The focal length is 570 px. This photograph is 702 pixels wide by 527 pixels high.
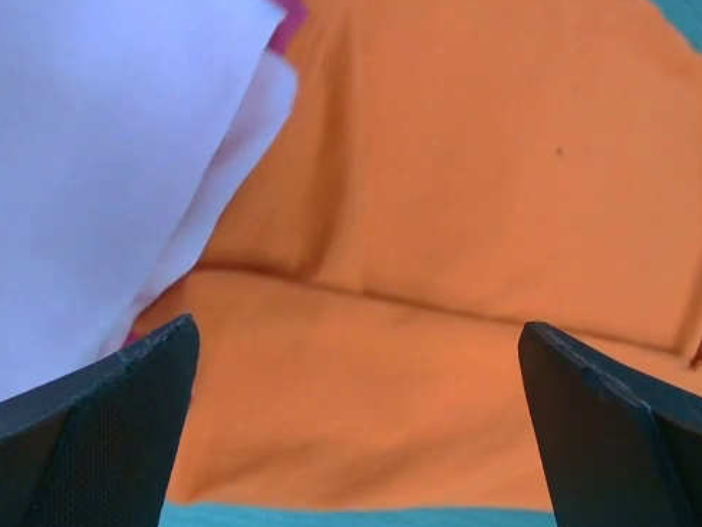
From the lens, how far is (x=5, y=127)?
0.499ft

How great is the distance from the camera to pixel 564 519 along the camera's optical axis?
4.58 inches

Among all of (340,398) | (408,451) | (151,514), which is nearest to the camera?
(151,514)

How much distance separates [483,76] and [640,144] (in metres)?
0.136

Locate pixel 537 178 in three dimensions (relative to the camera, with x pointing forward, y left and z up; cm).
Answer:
(31.1, -10.5, 4.7)

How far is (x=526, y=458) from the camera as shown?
33.1 centimetres

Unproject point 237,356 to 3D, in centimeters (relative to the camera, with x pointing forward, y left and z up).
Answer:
(24.0, 4.8, -3.9)

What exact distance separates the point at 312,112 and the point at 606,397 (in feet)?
0.599

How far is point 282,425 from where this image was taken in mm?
254

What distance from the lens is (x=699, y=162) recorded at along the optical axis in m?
0.383

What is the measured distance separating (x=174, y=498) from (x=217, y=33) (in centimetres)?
17.9

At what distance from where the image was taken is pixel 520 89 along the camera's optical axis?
0.298 meters

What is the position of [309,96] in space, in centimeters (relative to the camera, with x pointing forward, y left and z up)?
(24.2, 1.8, 7.1)

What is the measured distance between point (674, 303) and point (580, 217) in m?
0.121

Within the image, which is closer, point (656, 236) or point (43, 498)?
point (43, 498)

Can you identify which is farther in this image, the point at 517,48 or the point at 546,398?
the point at 517,48

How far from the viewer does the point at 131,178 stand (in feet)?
0.542

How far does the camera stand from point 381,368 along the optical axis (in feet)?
0.904

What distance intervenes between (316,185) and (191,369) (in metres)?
0.122

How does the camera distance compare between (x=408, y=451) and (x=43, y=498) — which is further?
(x=408, y=451)

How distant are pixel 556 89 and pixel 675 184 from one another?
13.0cm

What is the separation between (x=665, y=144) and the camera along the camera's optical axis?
14.25 inches

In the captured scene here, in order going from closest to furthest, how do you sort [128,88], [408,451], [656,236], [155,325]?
[128,88] → [155,325] → [408,451] → [656,236]
